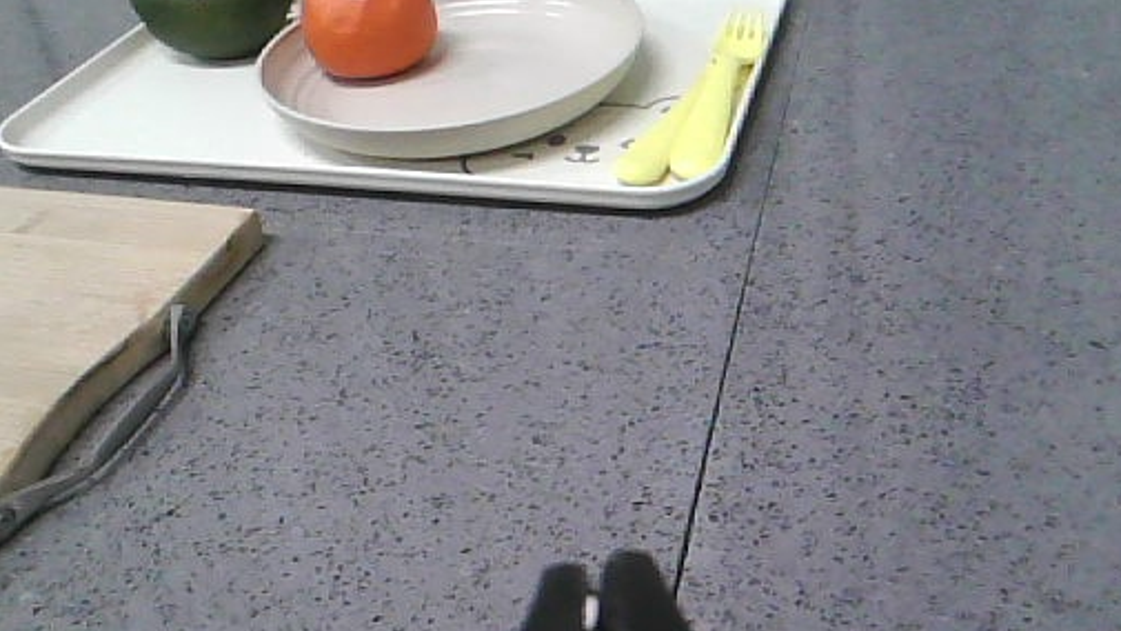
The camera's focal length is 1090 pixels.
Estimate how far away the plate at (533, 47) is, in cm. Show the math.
Physical size ≈ 19.5 cm
Edge pixels: (266, 95), (643, 32)
Apparent size = √((643 - 266)² + (95 - 32)²) = 382 px
Depth = focal length · physical size / apparent size = 1090 · 19.5 / 382 = 55.6 cm
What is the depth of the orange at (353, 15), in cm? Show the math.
Physical size ≈ 6.8 cm
Edge pixels: (303, 15), (436, 15)
Apparent size = 436 - 303 = 133 px
Depth = focal length · physical size / apparent size = 1090 · 6.8 / 133 = 55.7 cm
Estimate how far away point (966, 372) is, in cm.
37.8
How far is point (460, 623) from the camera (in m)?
0.312
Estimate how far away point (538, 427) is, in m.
0.373
